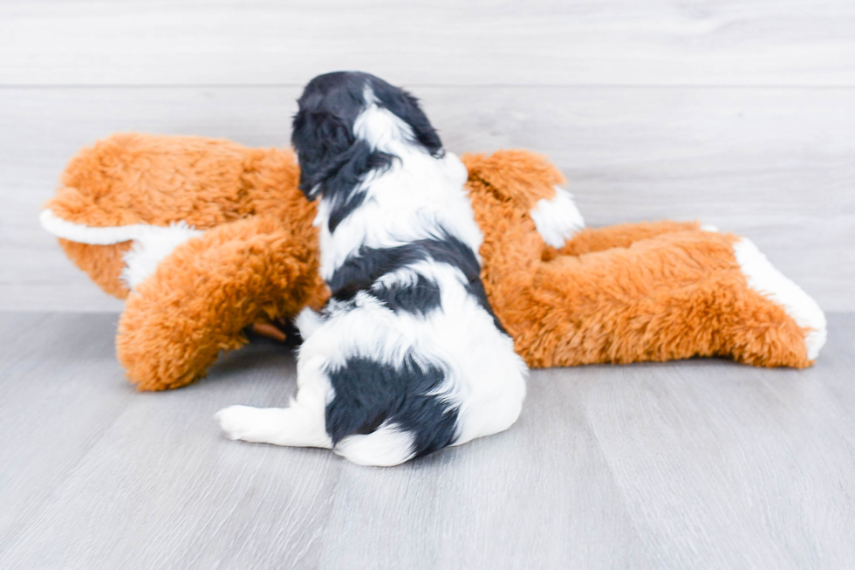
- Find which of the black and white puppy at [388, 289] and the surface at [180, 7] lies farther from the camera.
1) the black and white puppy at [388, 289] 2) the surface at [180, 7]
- 2
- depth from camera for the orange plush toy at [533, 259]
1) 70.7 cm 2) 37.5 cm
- 1
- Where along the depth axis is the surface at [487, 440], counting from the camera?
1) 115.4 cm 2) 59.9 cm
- 2
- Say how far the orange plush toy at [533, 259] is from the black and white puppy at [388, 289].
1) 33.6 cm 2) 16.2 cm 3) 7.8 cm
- 2
